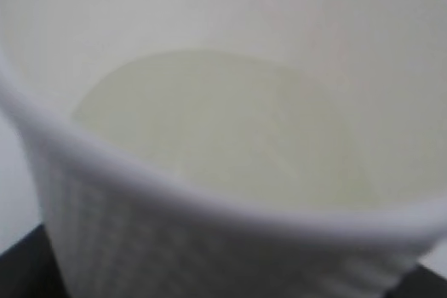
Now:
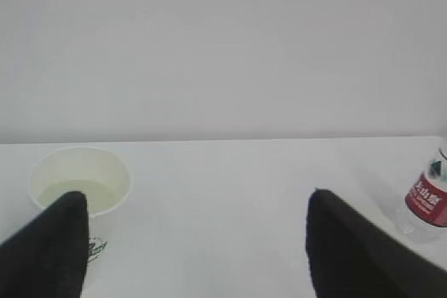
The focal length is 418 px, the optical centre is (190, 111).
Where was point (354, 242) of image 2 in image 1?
on the gripper
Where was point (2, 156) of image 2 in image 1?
out of view
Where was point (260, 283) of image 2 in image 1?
out of view
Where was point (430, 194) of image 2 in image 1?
out of view
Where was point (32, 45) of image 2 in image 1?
out of view
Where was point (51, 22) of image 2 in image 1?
out of view
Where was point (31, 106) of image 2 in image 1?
out of view
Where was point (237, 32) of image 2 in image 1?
out of view
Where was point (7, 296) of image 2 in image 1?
on the gripper
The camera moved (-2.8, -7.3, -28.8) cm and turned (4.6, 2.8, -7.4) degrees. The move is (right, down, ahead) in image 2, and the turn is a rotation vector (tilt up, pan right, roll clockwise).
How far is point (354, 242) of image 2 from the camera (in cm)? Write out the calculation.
Same point in image 1: it moves with the camera, so can't triangulate
Depth ≈ 8.7 cm
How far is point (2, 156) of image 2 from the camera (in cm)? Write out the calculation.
Same point in image 1: out of view, so can't triangulate
Depth ≈ 51.7 cm
